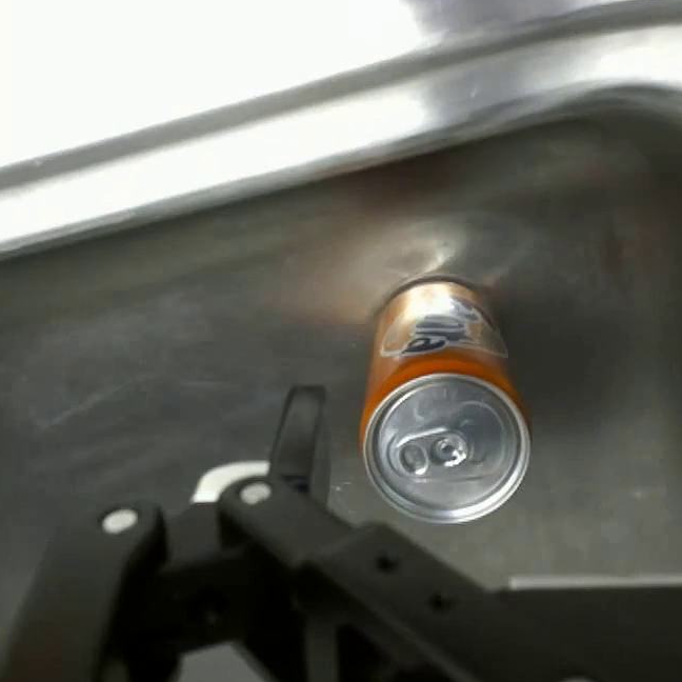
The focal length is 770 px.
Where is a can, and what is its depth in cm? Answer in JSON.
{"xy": [445, 436], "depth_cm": 23.9}
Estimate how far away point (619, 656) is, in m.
0.084
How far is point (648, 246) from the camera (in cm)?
30.4
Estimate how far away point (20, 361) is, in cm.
33.2
